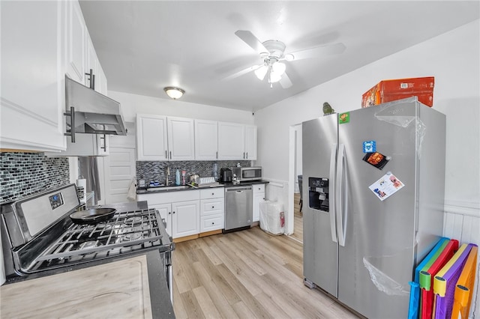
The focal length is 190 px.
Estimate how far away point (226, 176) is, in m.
3.83
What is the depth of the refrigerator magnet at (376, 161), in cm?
144.8
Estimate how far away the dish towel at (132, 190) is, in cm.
303.9
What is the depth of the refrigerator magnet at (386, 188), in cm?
140.6
